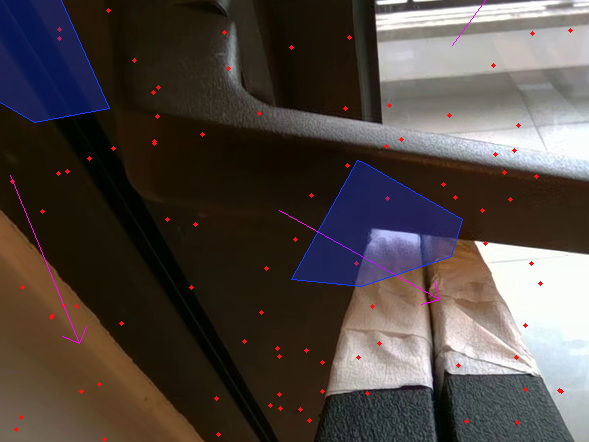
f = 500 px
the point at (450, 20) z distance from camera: 1.73 m
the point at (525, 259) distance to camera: 1.31 m
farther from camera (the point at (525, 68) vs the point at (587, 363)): The point at (525, 68)
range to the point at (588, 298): 1.21 m
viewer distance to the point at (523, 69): 1.82 m
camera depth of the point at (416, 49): 1.80 m
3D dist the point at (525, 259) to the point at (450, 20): 0.92 m
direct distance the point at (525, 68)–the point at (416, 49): 0.43 m
